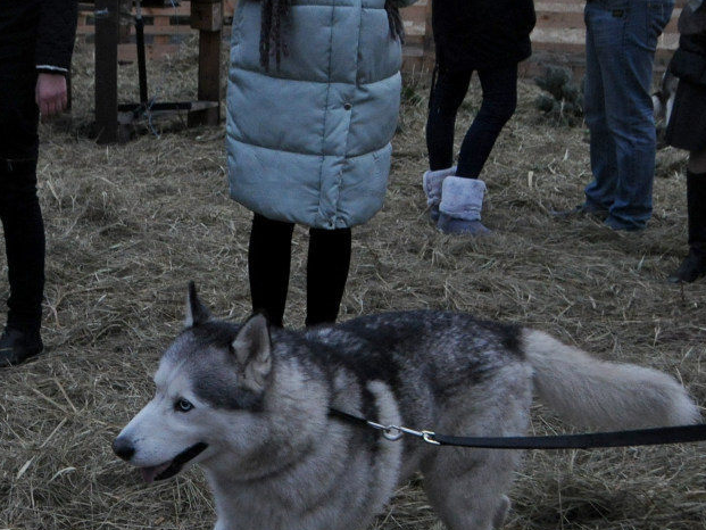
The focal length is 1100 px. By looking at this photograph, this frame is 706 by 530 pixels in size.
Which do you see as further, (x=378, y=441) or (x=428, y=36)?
(x=428, y=36)

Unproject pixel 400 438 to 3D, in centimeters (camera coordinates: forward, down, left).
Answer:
(246, 39, -10)

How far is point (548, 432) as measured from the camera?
3689 millimetres

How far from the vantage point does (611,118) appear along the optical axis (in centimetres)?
584

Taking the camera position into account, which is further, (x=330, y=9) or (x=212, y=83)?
(x=212, y=83)

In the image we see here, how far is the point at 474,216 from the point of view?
19.0ft

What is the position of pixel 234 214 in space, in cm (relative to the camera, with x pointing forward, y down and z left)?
(608, -28, 66)

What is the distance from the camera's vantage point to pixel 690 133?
195 inches

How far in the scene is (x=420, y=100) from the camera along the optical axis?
29.6ft

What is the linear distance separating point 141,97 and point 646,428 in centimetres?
666

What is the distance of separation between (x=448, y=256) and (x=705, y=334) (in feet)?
4.21

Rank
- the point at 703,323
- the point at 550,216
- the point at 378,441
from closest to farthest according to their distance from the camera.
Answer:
1. the point at 378,441
2. the point at 703,323
3. the point at 550,216

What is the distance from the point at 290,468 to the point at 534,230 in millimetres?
3921

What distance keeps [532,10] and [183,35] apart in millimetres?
7063

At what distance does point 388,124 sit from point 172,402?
1749 millimetres

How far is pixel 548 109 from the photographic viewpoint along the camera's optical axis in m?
8.96

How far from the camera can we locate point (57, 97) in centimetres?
372

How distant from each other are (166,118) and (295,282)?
12.0 feet

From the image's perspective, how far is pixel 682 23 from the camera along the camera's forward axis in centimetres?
488

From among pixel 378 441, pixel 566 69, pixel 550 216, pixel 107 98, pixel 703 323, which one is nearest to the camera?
pixel 378 441

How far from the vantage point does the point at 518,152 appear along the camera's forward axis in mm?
7709

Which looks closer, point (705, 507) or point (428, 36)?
point (705, 507)

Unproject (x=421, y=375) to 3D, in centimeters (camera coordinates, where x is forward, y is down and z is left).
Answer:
(262, 26, -16)
